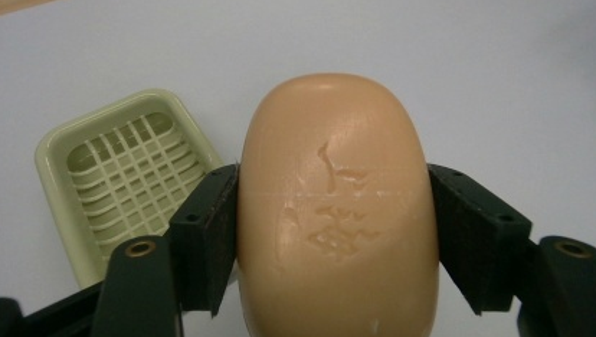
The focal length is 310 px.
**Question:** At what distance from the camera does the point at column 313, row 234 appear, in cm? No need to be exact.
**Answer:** Around 8 cm

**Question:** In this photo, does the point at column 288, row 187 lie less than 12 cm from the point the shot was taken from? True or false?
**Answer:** True

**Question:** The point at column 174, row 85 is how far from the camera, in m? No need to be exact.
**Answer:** Around 0.24 m

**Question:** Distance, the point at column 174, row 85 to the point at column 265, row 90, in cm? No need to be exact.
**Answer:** Around 7 cm

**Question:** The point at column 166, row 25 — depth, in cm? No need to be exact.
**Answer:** Around 27 cm

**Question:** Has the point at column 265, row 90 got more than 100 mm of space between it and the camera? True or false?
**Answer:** True

